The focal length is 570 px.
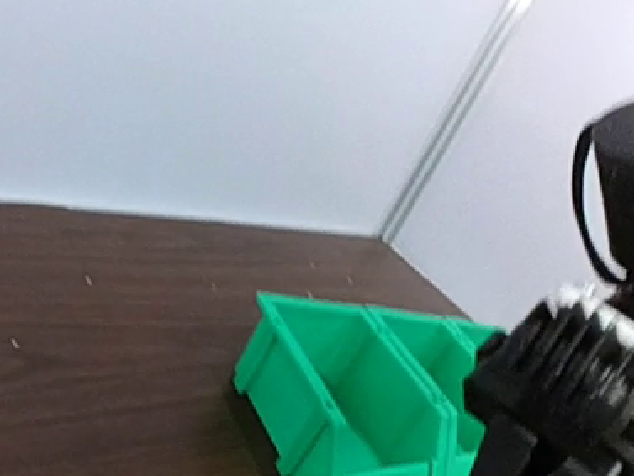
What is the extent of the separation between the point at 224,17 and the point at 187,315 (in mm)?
341

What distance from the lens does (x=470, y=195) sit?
979 mm

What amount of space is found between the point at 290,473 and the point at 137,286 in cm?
23.8

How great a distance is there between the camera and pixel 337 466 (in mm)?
353

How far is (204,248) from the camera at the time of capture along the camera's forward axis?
66.0 centimetres

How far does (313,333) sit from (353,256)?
39.5 cm

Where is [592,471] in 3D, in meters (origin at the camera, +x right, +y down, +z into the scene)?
(0.095, 0.078, 0.166)

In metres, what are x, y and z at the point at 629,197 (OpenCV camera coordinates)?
(0.118, -0.017, 0.192)

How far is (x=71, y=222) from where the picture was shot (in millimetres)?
561

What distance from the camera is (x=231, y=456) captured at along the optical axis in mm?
389

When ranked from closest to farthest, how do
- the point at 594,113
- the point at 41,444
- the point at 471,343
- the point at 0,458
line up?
the point at 0,458
the point at 41,444
the point at 471,343
the point at 594,113

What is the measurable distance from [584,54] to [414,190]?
0.40 meters

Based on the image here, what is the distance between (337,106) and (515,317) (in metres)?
0.45

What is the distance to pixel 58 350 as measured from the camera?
1.289ft

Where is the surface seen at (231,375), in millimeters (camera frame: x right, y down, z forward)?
(-74, 119, 474)

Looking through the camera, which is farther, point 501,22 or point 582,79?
point 501,22

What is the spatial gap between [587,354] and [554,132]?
0.85m

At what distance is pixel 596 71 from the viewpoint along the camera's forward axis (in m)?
0.83

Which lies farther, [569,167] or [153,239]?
[569,167]

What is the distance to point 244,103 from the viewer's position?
0.70m

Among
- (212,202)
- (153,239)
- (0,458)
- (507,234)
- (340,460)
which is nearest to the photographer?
(0,458)

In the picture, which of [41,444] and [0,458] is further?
[41,444]

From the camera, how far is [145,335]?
18.30 inches
